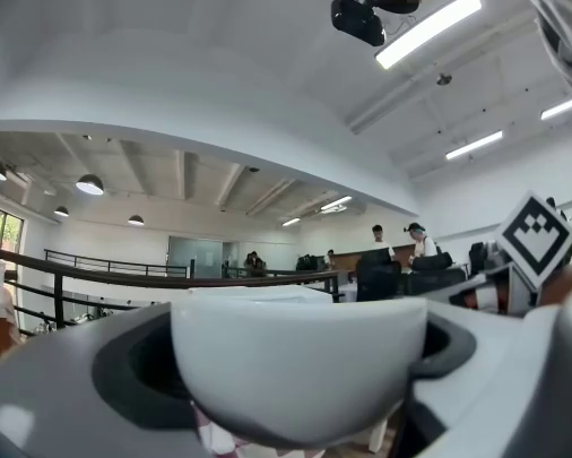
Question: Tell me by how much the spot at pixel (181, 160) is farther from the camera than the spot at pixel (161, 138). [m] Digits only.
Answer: 2.41

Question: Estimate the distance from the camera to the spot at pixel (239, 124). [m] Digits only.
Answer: 1.56

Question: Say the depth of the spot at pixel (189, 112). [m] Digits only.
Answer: 1.30

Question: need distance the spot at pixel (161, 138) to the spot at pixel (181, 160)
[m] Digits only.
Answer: 2.95

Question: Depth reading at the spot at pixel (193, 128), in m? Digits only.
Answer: 1.31

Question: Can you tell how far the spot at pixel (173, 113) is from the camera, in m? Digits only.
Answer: 1.21

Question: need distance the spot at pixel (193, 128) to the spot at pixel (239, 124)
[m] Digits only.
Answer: 0.47

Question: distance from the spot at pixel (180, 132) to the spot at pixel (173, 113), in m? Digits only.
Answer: 0.24

